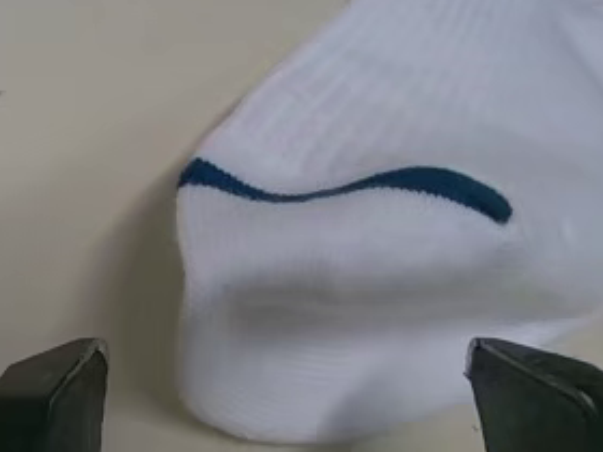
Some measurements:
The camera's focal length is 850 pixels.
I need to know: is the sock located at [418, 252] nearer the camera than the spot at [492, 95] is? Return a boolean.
True

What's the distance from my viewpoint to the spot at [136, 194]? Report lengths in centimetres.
11.9 cm

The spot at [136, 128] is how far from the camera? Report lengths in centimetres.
12.6 cm

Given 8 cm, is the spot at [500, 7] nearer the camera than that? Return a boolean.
False

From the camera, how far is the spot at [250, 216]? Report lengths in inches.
4.1 in

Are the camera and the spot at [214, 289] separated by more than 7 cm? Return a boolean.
True

